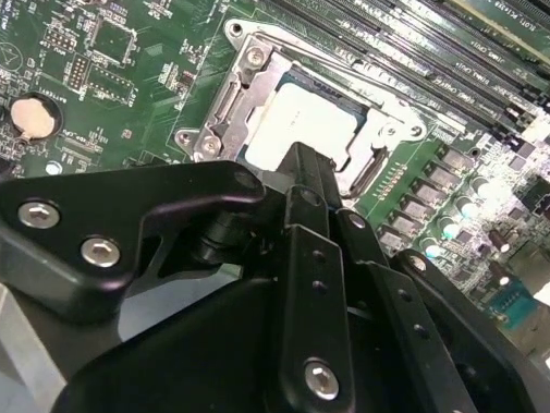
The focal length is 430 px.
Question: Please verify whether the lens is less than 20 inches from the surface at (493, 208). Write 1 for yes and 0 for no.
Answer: 1

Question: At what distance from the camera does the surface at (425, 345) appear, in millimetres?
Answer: 83 millimetres.

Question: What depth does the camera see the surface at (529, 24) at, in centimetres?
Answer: 17.7 centimetres.

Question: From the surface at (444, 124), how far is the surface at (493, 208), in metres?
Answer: 0.057 metres.

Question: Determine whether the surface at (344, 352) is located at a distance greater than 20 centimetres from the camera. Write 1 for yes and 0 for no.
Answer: 0

